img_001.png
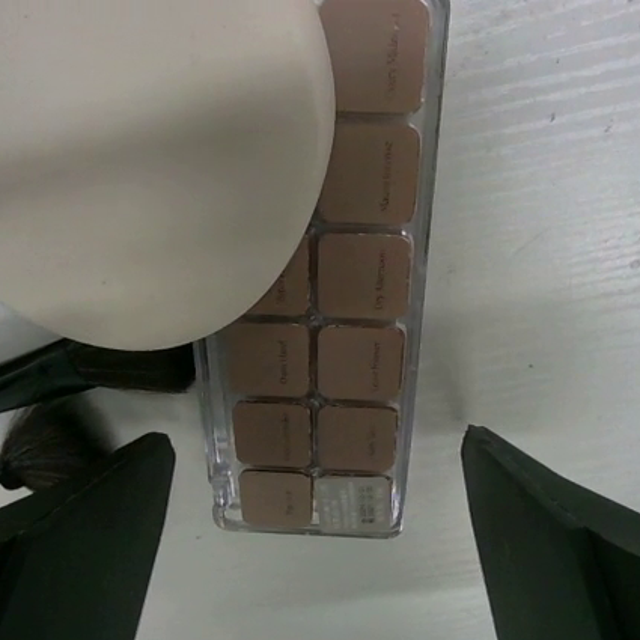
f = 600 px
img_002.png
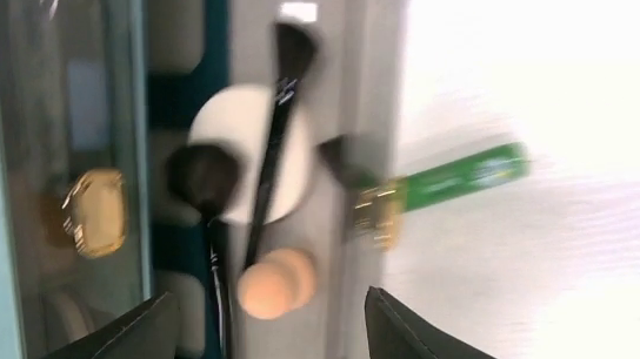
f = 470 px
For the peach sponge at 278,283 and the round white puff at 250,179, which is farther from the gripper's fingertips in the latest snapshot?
round white puff

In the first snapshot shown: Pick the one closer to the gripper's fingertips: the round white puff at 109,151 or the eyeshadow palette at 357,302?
eyeshadow palette

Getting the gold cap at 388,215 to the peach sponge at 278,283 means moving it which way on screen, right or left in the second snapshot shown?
left

